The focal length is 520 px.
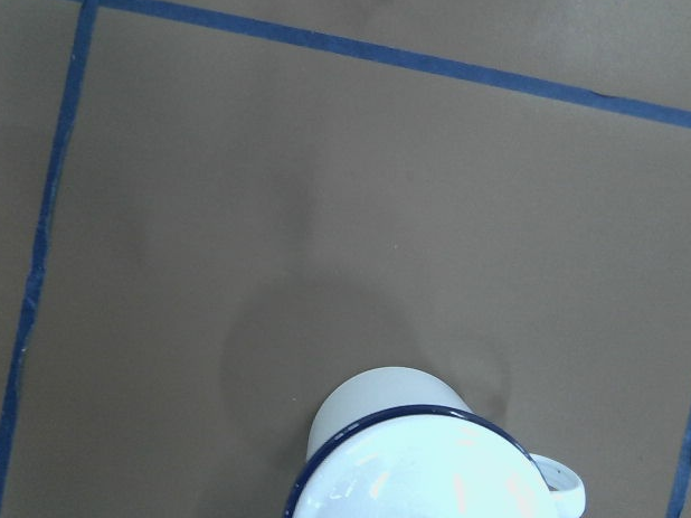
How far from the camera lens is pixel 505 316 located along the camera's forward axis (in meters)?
0.303

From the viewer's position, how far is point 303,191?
298 mm

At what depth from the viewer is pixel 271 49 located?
0.972 ft

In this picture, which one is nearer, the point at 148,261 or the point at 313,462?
the point at 313,462

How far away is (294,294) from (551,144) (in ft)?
0.566

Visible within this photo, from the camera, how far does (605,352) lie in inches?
12.03

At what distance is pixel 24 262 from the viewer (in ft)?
0.969

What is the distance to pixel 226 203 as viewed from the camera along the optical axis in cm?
29.7

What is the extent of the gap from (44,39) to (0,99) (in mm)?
42

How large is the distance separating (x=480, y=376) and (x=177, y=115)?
23.1 cm

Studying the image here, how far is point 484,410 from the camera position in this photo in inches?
11.98

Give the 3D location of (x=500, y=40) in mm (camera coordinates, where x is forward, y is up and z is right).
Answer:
(300, 126, 89)

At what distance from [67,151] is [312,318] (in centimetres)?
16.9

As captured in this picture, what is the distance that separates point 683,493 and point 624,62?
10.17 inches

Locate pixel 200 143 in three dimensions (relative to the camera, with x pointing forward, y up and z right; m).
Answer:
(0.296, 0.066, -0.083)

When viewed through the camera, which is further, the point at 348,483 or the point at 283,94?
the point at 283,94

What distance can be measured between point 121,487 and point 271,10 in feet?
0.944

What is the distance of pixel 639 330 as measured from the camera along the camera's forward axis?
30.6 cm

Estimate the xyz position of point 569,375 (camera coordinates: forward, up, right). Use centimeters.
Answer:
(30.5, -6.8, 13.2)

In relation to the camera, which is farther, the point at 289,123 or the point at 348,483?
the point at 289,123

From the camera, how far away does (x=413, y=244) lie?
30.1 cm
